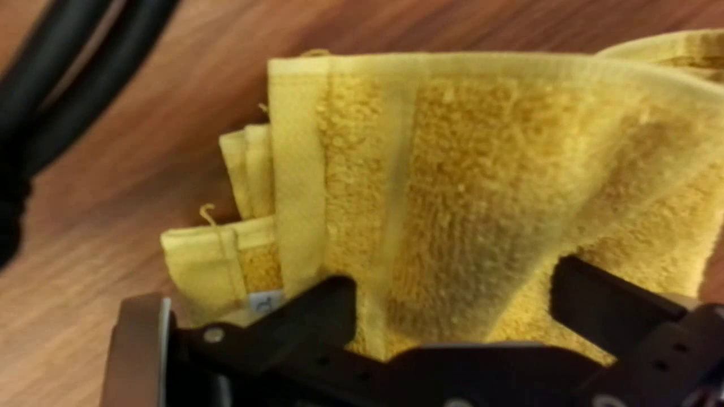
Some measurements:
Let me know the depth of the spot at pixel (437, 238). 12.8 cm.
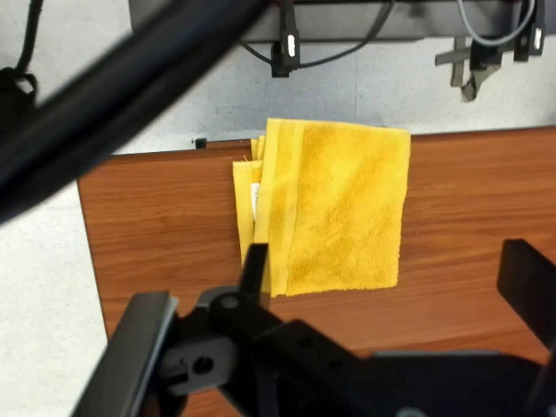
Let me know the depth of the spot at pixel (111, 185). 42.8 cm.
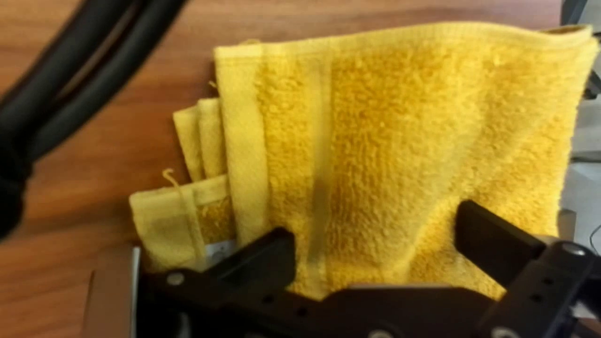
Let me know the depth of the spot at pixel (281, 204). 13.1 cm.
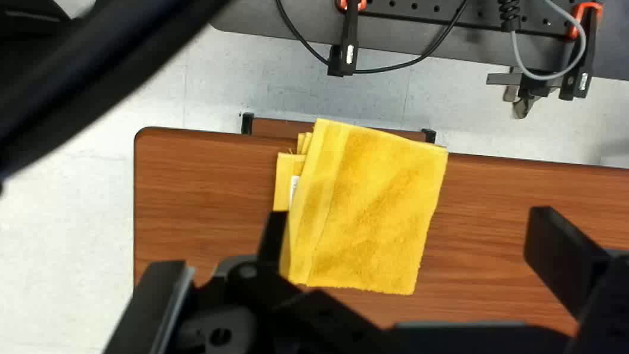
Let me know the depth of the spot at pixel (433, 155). 45.3 cm.
